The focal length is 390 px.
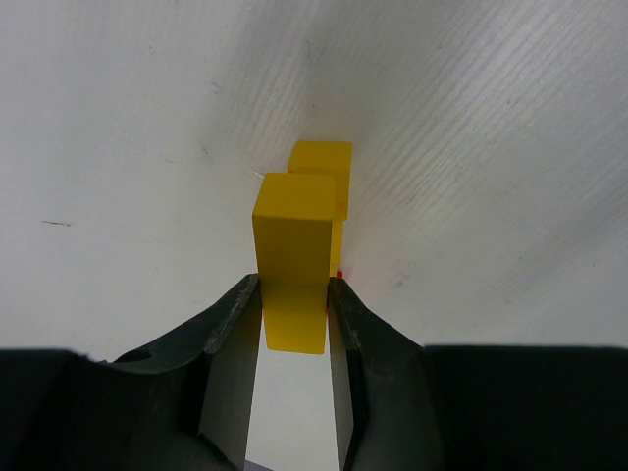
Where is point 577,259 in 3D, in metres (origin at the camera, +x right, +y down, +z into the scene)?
(0.134, 0.009, 0.189)

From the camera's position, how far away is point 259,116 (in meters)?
0.166

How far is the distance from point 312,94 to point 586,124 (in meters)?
0.111

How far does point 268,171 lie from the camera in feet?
0.596

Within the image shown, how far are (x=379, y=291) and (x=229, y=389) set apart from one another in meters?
0.146

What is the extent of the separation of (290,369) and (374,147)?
0.175 metres

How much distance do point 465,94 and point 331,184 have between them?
0.226ft

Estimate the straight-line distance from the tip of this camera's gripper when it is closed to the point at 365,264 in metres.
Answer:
0.069

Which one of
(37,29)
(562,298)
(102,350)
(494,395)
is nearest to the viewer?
(494,395)

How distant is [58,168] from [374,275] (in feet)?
0.576

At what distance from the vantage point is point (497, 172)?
0.552ft

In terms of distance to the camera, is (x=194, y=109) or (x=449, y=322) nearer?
(x=194, y=109)

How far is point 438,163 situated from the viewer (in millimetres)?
169

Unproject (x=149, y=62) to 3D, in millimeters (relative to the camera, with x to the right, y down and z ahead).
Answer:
(-67, -75, 158)

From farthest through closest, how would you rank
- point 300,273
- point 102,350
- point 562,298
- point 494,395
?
point 102,350, point 562,298, point 300,273, point 494,395

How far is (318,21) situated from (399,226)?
98 millimetres

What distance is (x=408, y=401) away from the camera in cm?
3.6

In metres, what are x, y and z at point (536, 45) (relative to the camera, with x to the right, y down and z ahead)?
(0.082, -0.071, 0.138)

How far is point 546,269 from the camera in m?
0.195

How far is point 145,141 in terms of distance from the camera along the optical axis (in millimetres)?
180

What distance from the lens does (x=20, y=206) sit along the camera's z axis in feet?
0.704

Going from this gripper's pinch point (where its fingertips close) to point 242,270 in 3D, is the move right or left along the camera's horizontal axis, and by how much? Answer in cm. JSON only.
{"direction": "left", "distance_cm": 3.3}

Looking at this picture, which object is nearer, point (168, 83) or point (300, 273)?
point (300, 273)

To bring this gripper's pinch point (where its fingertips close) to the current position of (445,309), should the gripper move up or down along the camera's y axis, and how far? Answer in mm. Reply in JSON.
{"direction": "down", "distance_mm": 22}

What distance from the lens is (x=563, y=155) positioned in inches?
6.30

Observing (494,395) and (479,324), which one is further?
(479,324)

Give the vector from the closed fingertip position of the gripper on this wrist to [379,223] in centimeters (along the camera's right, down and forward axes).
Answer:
(4.0, -2.6, 4.2)
